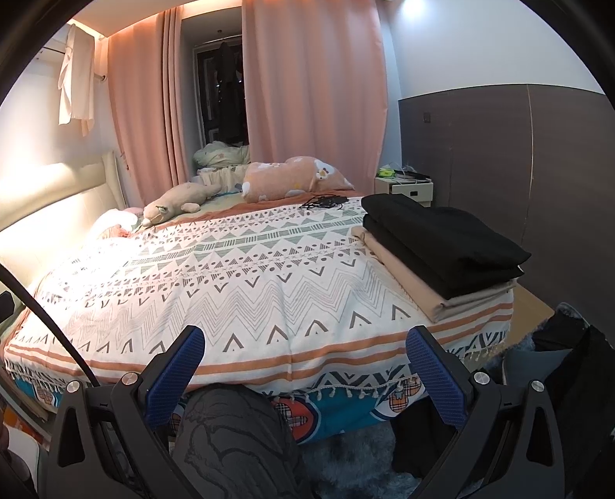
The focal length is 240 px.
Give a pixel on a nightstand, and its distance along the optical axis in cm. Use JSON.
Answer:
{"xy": [404, 188], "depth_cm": 181.2}

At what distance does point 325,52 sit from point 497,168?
1.527 meters

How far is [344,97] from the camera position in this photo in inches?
68.71

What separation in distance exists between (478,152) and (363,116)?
38.90 inches

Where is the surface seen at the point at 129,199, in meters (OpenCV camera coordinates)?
(-1.542, -0.461, 1.730)

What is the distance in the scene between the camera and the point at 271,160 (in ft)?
6.187

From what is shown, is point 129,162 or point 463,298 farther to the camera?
point 129,162

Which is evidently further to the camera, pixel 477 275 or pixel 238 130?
pixel 238 130

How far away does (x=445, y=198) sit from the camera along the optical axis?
176.7 centimetres

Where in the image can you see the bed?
[249, 268]

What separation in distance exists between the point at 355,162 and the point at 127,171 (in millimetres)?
1949

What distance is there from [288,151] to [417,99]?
1267 millimetres

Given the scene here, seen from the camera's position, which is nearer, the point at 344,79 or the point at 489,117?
the point at 489,117

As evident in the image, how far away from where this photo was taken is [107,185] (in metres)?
1.462

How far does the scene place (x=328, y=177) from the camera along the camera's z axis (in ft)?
4.854

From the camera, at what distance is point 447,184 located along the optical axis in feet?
5.598

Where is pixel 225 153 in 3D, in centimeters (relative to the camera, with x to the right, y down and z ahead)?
(-71.5, -85.0, 198.9)

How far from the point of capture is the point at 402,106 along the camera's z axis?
2.000 m

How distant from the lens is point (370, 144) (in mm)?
1917
